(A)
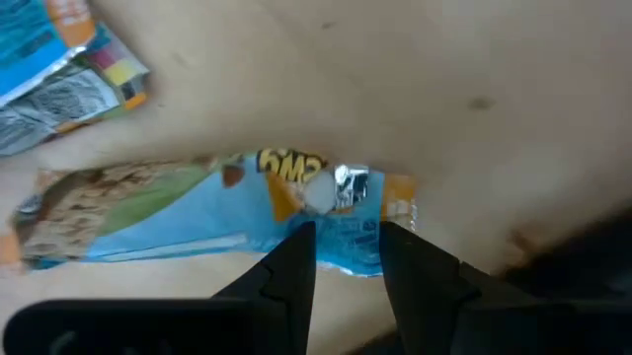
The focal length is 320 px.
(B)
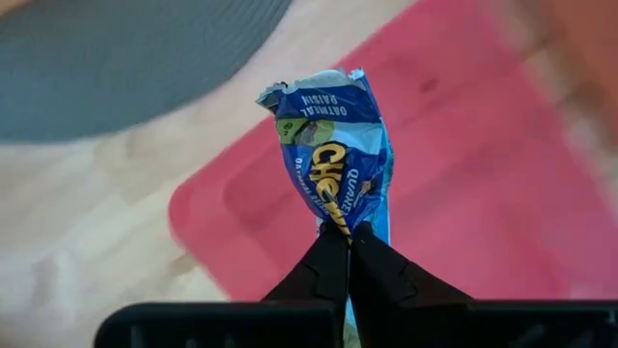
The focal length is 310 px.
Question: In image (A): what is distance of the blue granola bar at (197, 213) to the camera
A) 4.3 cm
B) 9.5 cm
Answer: B

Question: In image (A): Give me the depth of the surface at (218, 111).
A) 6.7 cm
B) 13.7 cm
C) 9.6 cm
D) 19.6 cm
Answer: C

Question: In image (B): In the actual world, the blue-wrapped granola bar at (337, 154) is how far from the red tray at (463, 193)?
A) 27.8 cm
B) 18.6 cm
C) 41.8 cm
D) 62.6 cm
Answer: B

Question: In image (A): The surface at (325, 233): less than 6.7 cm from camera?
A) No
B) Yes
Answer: A

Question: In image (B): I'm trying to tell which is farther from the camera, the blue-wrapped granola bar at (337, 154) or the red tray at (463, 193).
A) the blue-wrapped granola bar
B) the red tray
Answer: B

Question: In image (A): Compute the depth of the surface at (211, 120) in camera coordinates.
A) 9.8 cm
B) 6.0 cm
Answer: A

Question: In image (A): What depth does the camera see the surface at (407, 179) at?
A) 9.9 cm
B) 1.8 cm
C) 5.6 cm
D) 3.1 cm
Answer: A

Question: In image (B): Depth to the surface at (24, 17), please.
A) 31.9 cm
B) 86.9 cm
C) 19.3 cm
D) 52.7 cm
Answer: C

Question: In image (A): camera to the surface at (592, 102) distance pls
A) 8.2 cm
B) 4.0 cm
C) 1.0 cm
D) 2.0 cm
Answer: A

